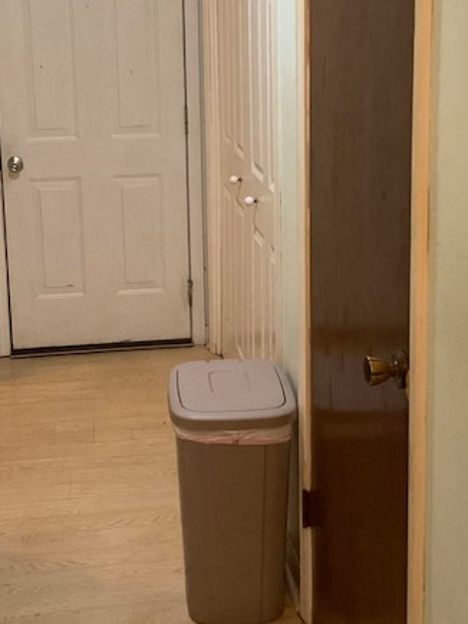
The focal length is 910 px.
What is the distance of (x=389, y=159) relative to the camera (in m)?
1.50

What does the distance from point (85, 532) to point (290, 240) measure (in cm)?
114

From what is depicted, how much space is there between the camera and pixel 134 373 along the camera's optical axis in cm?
386

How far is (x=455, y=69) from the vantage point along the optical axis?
3.95 ft

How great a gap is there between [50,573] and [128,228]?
174cm

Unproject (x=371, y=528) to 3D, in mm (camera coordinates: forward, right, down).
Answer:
(1790, 259, 407)

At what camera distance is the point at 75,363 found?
397 centimetres

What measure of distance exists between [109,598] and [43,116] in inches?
80.7

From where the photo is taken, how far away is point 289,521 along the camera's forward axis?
2.61 m

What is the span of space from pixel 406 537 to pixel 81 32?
2732 millimetres

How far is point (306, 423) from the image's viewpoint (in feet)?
7.33

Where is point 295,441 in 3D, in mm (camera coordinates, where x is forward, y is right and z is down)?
(2363, 154, 324)

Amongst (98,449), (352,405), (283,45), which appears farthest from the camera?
(98,449)

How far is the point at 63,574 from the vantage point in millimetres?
2585

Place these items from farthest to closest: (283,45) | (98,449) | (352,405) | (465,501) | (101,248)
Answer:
(101,248), (98,449), (283,45), (352,405), (465,501)

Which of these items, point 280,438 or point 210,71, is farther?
point 210,71

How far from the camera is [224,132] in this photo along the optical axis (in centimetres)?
342

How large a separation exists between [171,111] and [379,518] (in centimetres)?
248

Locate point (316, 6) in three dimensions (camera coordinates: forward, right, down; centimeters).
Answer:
(188, 18, -65)

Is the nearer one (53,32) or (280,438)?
(280,438)

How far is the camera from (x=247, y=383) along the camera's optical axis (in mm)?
2328

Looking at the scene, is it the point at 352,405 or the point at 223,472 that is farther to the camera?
the point at 223,472

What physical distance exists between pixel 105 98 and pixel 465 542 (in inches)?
112
